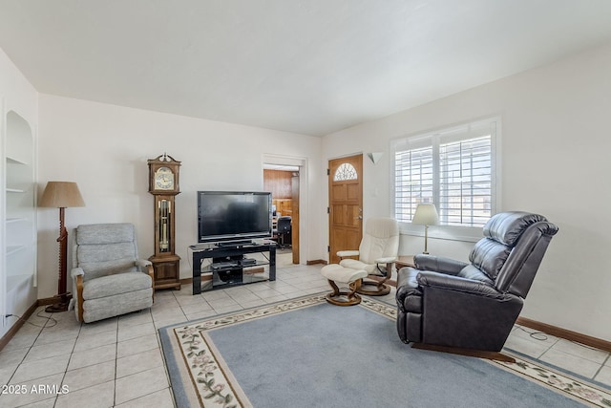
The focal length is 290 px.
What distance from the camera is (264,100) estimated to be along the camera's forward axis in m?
3.72

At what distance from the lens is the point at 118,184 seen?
3.92 metres

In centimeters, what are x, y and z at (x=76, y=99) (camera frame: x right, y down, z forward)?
(-292, -133, 367)

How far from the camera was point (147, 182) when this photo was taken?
4.09m

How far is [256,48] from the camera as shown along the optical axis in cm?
246

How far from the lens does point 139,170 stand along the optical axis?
4047mm

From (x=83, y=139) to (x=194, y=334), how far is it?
9.64ft

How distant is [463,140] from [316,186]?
288 centimetres

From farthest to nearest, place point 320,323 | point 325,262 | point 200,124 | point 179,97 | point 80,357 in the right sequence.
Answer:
1. point 325,262
2. point 200,124
3. point 179,97
4. point 320,323
5. point 80,357

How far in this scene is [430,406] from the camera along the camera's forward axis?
1728 mm

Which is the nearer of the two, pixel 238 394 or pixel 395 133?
pixel 238 394

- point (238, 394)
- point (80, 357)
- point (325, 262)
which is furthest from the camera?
point (325, 262)

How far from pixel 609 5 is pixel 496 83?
1.16 m

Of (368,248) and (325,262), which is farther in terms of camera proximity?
(325,262)

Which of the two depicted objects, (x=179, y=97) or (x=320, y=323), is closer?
(x=320, y=323)

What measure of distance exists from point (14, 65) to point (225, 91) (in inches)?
76.7

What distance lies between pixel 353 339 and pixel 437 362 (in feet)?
2.25

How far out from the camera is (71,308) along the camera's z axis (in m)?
3.28

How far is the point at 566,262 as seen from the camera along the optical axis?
2.63m

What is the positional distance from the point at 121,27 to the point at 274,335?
281 centimetres

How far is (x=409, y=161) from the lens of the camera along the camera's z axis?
402 centimetres

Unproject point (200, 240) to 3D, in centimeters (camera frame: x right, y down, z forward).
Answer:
(-150, 52, 412)

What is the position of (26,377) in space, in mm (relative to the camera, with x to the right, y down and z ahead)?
(-1963, 1221, 2020)
